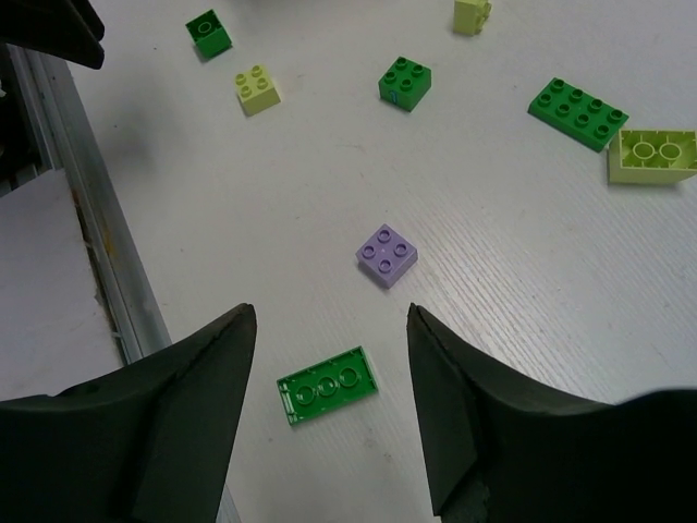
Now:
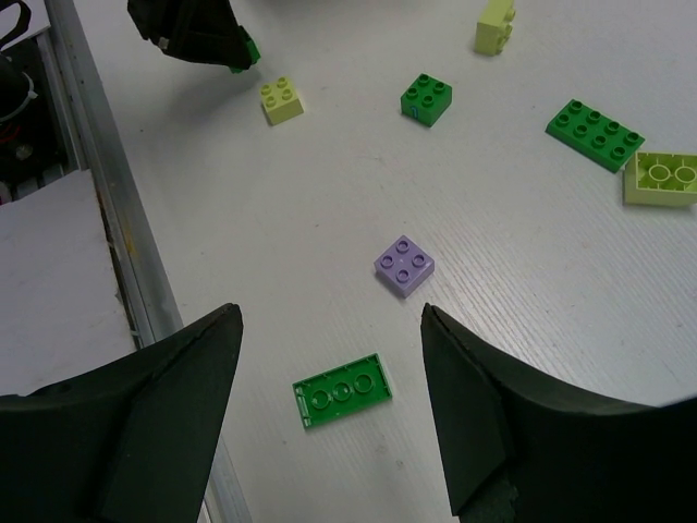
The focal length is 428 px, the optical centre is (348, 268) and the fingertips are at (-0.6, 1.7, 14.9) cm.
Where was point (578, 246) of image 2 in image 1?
[564, 229]
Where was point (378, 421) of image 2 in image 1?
[365, 414]
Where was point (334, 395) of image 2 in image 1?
[319, 390]
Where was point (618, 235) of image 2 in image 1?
[603, 216]
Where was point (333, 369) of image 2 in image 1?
[318, 364]
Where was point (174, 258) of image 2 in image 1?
[154, 257]
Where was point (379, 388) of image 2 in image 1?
[365, 381]
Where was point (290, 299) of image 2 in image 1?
[272, 293]
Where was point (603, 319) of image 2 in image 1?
[590, 303]
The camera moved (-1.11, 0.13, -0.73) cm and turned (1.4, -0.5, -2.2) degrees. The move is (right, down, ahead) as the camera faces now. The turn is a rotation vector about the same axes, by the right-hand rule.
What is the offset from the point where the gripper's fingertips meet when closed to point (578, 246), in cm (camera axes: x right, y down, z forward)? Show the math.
Same point in image 1: (564, 229)
Lens distortion: small
Without the rotation = (564, 229) rotated by (-1.4, 0.5, 2.2) degrees = (569, 248)
Shift in x = 569 - 578 = -9 px, too small to triangulate
Depth ≈ 30.9 cm
Right of the camera ≈ 16.8 cm
Down from the camera ≈ -1.5 cm
Offset = (right, down, depth) - fingertips = (16.8, -1.5, 30.9) - (-0.6, 1.7, 14.9) = (17.4, -3.2, 16.0) cm
Between the fingers? no
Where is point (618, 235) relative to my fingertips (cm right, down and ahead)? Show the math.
Same point in image 1: (603, 216)
Lens distortion: small
Without the rotation = (603, 216) rotated by (-1.4, 0.5, 2.2) degrees = (609, 236)
Shift in x = 609 - 618 = -9 px, too small to triangulate
Depth ≈ 30.6 cm
Right of the camera ≈ 19.5 cm
Down from the camera ≈ -2.3 cm
Offset = (right, down, depth) - fingertips = (19.5, -2.3, 30.6) - (-0.6, 1.7, 14.9) = (20.1, -4.0, 15.7) cm
Between the fingers? no
